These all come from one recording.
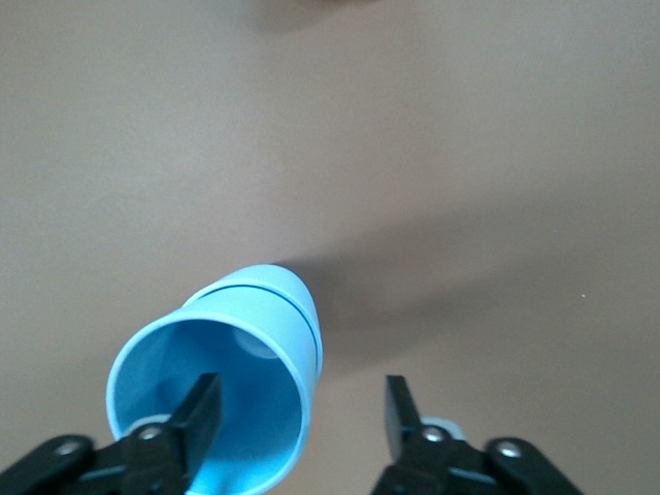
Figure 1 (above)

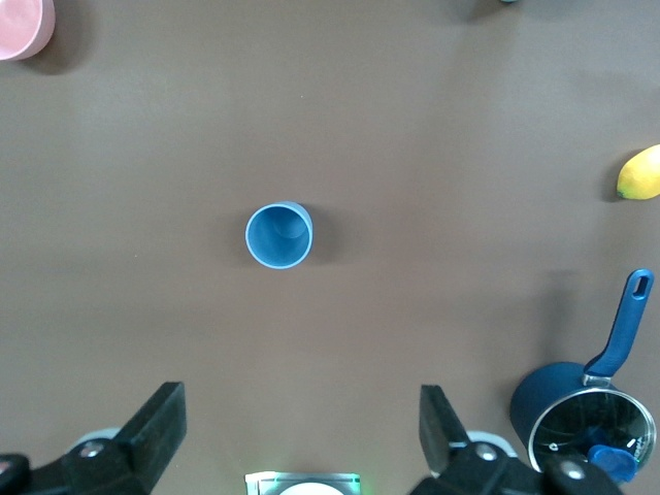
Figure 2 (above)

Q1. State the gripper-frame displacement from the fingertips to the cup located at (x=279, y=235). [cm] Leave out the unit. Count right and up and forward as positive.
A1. (-6.1, +3.1, +42.2)

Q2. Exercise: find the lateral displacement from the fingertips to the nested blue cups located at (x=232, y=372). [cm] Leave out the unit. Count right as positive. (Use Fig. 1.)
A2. -5.0

